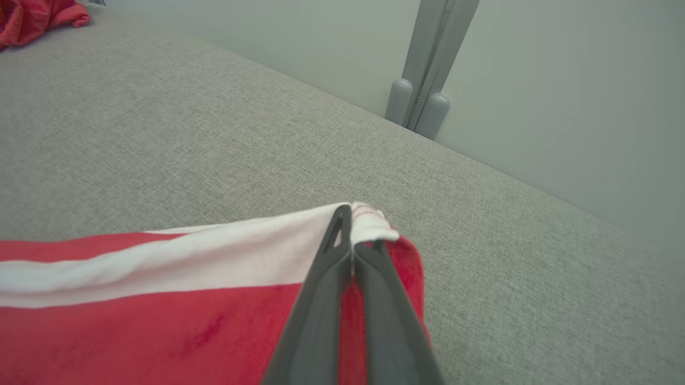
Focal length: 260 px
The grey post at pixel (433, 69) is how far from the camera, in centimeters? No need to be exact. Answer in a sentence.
Along the camera's viewing axis, the grey post at pixel (433, 69) is 44cm out.
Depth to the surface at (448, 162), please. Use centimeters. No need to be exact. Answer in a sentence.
In camera coordinates, the surface at (448, 162) has a depth of 21cm.
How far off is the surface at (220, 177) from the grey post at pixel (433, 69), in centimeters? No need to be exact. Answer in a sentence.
distance from the grey post at pixel (433, 69) to the surface at (220, 177) is roughly 40cm
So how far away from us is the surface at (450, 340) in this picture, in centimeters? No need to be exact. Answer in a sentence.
The photo places the surface at (450, 340) at a depth of 13cm.
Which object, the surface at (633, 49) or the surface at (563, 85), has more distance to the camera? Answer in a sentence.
Of the two, the surface at (633, 49) and the surface at (563, 85), the farther is the surface at (563, 85).
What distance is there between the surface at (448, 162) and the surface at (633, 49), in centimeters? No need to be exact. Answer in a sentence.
The distance separating the surface at (448, 162) and the surface at (633, 49) is roughly 30cm.
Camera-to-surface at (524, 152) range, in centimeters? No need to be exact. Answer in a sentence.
The photo places the surface at (524, 152) at a depth of 45cm.
